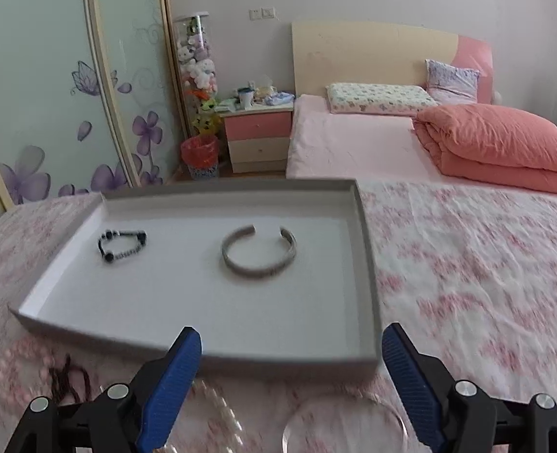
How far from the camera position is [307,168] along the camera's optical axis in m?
1.089

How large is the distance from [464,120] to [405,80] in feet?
3.603

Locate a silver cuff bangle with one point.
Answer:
(258, 252)

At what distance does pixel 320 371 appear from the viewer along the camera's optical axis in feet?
0.507

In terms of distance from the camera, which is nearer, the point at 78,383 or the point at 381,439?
the point at 381,439

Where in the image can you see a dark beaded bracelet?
(122, 243)

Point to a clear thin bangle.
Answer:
[344, 444]

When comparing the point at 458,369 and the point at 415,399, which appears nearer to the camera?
the point at 415,399

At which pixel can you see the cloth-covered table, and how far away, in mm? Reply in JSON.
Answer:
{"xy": [512, 301], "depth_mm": 194}

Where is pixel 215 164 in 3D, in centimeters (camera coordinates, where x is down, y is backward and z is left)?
(-42.5, -199.2, 42.7)

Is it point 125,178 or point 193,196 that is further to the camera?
point 125,178

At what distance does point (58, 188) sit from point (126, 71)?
811mm

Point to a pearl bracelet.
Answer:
(206, 432)

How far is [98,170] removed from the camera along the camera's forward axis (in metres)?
1.287

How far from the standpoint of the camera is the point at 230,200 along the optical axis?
33.5 cm

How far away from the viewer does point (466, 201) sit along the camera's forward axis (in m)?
0.320

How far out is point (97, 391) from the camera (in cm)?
16.8

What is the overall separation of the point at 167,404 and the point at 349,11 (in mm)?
2250

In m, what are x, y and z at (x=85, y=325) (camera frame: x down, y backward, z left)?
(0.084, -0.217, 0.174)

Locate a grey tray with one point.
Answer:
[366, 276]

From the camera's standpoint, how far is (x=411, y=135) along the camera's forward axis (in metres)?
1.306

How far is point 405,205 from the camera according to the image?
1.055 feet

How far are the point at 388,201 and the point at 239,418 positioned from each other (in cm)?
27.3
